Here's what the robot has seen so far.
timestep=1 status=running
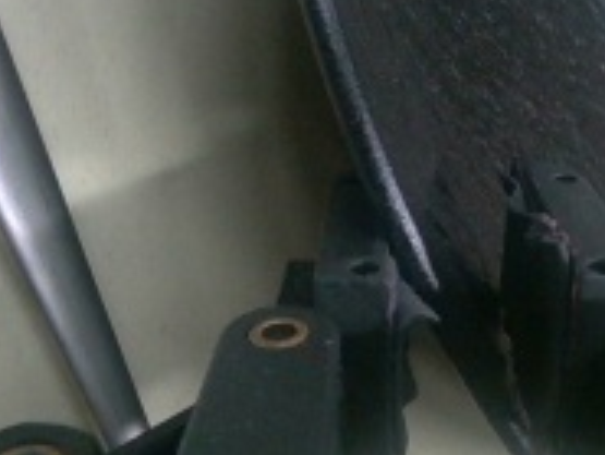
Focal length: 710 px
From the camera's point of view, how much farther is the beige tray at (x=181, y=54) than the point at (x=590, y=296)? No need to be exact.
The gap is 55 mm.
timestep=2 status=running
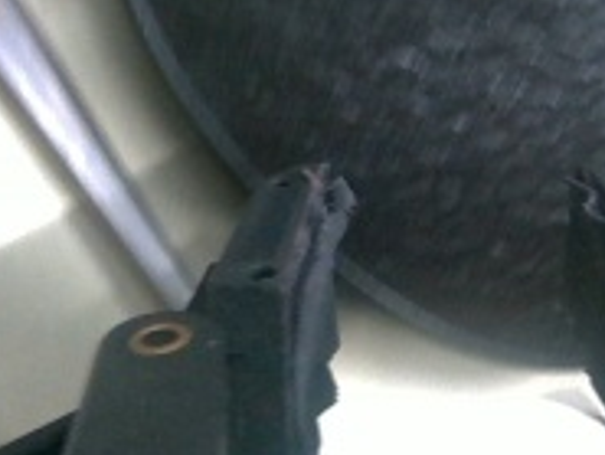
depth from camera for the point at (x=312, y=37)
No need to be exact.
Estimated at 169 mm.
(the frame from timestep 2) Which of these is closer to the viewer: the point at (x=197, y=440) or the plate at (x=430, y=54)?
Pretty sure it's the point at (x=197, y=440).
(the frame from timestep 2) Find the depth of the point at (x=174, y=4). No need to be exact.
I'd estimate 144 mm.
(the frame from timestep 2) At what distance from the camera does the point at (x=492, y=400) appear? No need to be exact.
About 166 mm from the camera.
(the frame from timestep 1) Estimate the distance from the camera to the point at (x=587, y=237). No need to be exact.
I'd say 81 mm.
